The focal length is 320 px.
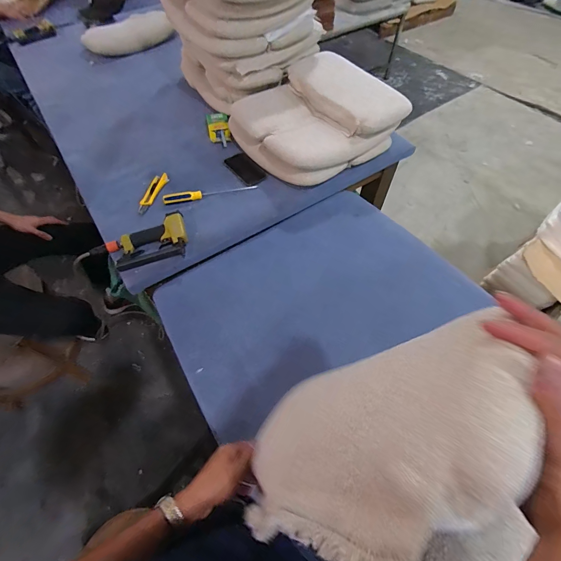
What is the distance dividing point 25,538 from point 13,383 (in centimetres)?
58.0

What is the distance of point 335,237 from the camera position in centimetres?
94.1

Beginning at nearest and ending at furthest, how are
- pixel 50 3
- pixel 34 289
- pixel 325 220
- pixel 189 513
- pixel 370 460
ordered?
pixel 370 460, pixel 189 513, pixel 325 220, pixel 34 289, pixel 50 3

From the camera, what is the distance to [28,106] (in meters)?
2.095

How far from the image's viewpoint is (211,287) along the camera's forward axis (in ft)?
2.837

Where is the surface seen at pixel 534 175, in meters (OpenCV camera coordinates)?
(1.749, -0.721, 2.173)

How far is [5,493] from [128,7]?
252.1 cm

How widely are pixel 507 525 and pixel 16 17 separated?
239.3 centimetres

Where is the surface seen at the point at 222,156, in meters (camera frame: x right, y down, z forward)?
(-0.202, -0.429, 1.098)

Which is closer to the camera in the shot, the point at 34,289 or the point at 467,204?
the point at 34,289

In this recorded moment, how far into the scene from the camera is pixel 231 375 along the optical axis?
29.27 inches

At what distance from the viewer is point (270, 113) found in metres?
1.031

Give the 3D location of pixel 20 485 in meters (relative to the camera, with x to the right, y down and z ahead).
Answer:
(-1.089, 0.857, 1.323)

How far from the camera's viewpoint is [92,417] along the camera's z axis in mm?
1452

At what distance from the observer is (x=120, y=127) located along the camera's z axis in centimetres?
123.9

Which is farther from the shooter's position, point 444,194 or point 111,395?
point 444,194

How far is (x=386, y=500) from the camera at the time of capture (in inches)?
8.98

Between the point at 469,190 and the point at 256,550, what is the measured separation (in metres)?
2.380

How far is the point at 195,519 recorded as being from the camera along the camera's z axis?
0.426 metres

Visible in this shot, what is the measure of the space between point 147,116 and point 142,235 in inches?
27.30

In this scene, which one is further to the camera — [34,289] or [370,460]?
[34,289]

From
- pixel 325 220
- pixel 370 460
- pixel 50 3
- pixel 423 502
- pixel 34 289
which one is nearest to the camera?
pixel 423 502

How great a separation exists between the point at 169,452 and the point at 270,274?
38.14 inches
